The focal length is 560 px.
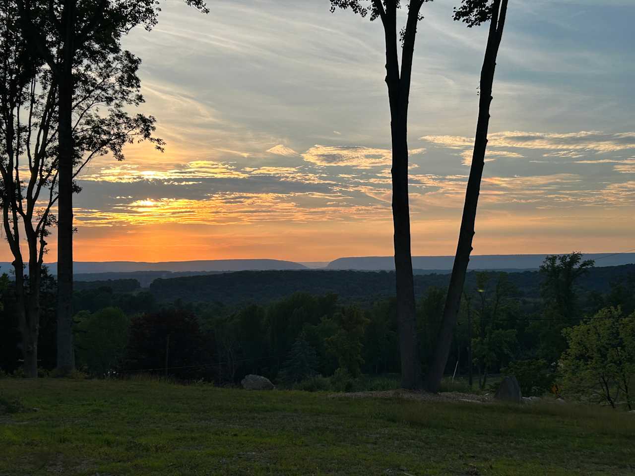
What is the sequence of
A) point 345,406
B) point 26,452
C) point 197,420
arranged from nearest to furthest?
point 26,452, point 197,420, point 345,406

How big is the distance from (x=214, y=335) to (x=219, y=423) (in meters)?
70.8

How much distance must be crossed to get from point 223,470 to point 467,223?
12.0 meters

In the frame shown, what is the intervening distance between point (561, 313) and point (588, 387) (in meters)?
19.3

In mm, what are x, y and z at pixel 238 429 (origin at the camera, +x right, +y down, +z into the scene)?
(-1375, 3344, 9711)

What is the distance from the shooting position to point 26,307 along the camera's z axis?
23344 millimetres

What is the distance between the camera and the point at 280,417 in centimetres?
1137

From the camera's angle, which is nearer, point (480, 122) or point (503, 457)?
point (503, 457)

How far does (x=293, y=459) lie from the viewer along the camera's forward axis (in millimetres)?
7500

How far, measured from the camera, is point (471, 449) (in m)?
8.99

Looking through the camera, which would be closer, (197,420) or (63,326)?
(197,420)

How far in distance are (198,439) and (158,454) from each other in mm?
1231

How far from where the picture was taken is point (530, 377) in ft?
142

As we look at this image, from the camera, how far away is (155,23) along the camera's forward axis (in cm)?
2198

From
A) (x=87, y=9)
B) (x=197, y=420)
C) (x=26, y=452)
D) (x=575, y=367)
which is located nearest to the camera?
(x=26, y=452)

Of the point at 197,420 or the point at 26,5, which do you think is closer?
the point at 197,420

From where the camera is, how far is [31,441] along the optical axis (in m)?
8.19

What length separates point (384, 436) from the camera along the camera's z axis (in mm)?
9648

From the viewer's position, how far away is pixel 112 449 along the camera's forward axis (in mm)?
7805

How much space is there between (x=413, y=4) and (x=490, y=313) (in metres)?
55.1

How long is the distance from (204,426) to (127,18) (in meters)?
17.8

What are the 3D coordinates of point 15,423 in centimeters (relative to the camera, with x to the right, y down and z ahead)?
(-527, 324, 969)

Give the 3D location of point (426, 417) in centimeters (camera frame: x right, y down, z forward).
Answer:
(229, 375, 1162)
